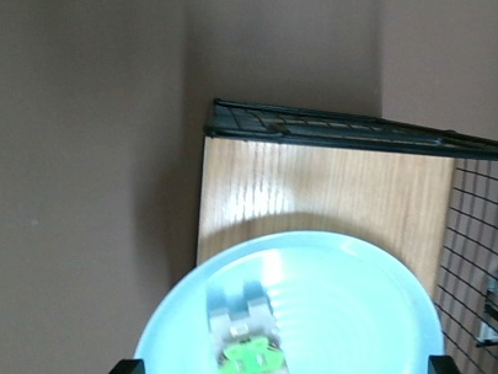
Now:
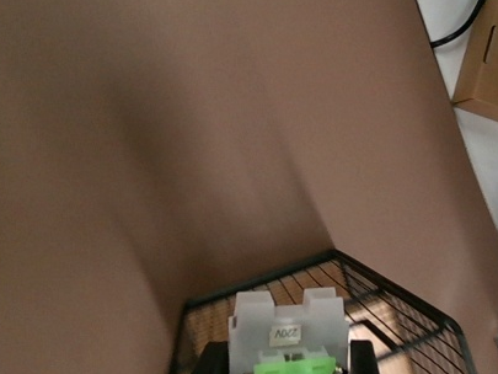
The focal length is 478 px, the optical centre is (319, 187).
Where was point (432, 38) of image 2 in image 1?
out of view
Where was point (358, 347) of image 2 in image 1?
on the gripper
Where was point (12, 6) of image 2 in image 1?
out of view
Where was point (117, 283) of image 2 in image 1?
[152, 48]
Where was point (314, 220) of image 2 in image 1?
[373, 82]
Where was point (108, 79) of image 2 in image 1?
out of view
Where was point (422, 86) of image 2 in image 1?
out of view
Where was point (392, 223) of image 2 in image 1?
[445, 122]
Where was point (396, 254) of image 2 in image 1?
hidden
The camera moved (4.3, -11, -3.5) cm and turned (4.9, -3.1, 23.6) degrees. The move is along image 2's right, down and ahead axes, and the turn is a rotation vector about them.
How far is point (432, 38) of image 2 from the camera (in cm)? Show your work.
Same point in image 1: out of view, so can't triangulate
Depth ~ 50.8 cm
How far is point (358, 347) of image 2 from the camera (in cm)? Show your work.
Same point in image 1: it moves with the camera, so can't triangulate
Depth ~ 15.1 cm
